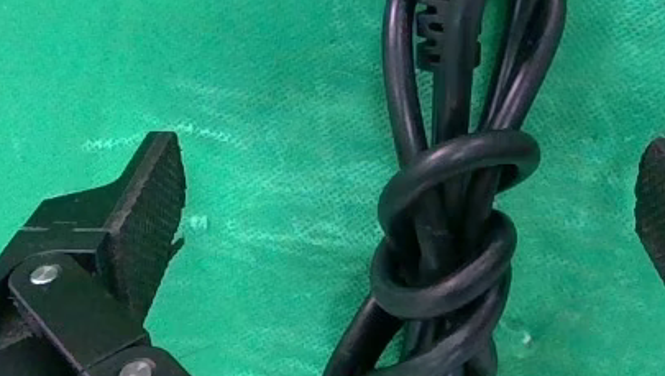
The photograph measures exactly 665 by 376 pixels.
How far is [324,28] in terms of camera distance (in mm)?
164

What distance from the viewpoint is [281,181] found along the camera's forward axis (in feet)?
0.589

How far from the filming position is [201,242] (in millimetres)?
188

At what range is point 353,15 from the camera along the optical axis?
162mm

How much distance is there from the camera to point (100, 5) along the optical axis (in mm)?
174

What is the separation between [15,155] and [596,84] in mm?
147

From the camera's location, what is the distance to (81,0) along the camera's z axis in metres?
0.175

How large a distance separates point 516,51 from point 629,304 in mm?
77

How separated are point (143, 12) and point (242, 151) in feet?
0.136

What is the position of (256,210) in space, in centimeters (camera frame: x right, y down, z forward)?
(-1.9, 0.5, 18.3)

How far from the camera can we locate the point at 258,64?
0.559ft

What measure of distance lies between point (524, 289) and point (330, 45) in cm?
7.8

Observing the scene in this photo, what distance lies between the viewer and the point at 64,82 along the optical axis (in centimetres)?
18.2

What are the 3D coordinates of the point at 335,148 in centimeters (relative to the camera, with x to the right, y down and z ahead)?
(0.1, -1.0, 17.4)

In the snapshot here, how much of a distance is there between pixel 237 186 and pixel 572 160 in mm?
83

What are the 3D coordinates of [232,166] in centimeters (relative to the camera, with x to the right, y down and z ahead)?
(-2.5, -0.6, 18.0)

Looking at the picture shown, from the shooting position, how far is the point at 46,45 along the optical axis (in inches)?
7.08
